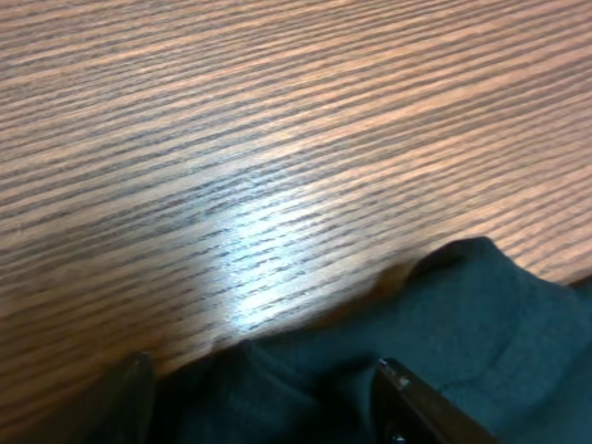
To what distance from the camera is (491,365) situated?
129 millimetres

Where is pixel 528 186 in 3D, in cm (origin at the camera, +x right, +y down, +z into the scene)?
(8.4, -1.3, 15.7)

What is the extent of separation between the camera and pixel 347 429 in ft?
0.363

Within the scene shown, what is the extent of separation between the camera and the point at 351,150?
140 mm

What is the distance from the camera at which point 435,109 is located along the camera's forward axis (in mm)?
151

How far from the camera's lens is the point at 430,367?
0.118 meters

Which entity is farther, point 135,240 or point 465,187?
point 465,187

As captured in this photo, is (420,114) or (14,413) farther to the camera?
(420,114)

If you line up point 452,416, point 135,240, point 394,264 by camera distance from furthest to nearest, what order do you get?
point 394,264 > point 135,240 > point 452,416

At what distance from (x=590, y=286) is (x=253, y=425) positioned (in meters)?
0.126

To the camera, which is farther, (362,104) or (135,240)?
(362,104)

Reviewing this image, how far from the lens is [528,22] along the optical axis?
0.170 m

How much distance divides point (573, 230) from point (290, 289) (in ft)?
0.359

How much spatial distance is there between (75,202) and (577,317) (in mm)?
161

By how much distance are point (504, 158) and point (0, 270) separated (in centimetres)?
16.6

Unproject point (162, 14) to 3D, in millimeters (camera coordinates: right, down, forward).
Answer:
(-42, -66, 129)

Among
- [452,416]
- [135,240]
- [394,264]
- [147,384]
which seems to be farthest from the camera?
[394,264]

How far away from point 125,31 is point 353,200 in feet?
0.292

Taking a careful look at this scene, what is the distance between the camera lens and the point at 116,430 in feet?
0.239

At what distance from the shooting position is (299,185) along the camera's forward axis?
133 millimetres

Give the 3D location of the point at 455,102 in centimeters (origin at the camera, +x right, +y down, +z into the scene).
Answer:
(5.7, -4.3, 15.4)

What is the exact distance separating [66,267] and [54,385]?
3.1 centimetres

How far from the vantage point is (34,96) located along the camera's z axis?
0.115 m
